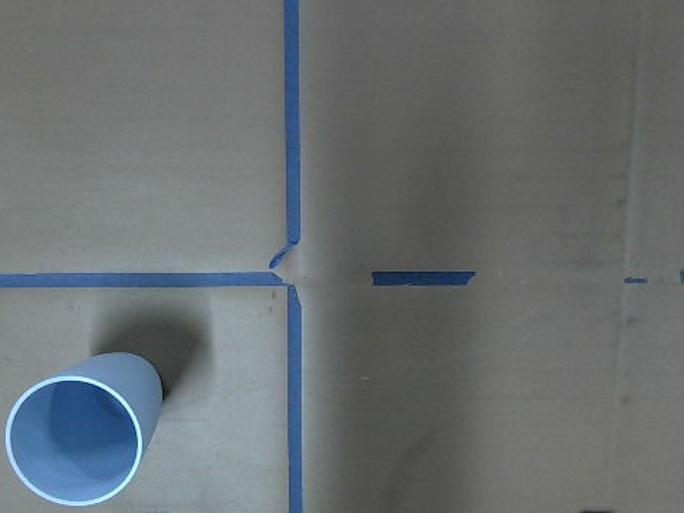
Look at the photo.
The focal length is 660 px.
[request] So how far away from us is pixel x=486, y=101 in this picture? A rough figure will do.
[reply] I'd say 0.46 meters.
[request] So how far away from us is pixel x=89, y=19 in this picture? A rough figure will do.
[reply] I'd say 0.45 meters.
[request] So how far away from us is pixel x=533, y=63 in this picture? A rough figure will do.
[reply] I'd say 0.46 meters.
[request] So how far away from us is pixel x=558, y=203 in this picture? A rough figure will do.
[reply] I'd say 0.47 meters.
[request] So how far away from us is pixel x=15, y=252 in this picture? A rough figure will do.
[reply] I'd say 0.47 meters.
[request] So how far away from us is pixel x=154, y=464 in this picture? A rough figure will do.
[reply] I'd say 0.49 meters.
